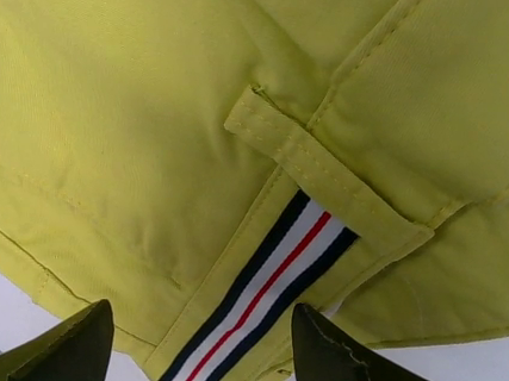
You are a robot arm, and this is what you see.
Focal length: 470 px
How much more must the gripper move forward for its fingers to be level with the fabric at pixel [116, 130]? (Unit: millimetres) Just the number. 45
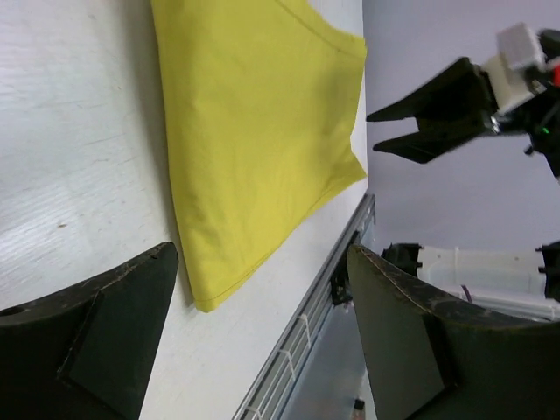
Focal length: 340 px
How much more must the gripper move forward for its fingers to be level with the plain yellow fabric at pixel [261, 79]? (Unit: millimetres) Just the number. 181
